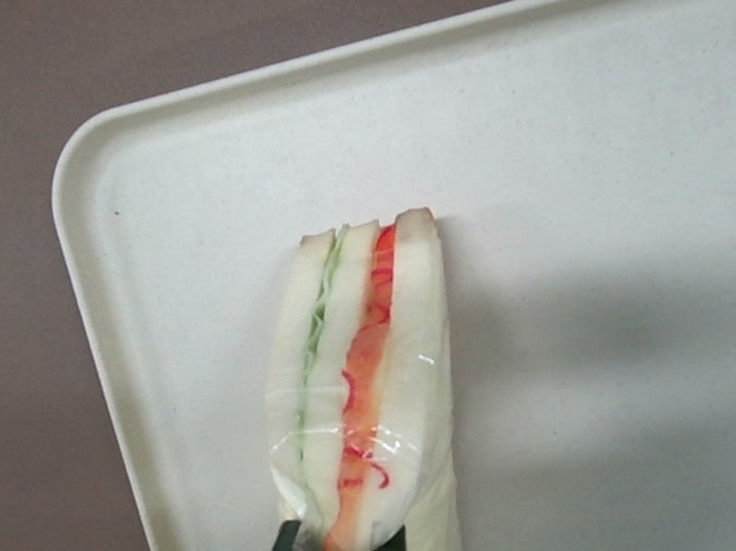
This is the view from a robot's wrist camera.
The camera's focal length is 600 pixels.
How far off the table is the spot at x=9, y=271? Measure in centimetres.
about 0.0 centimetres
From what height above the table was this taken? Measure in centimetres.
about 21.1 centimetres
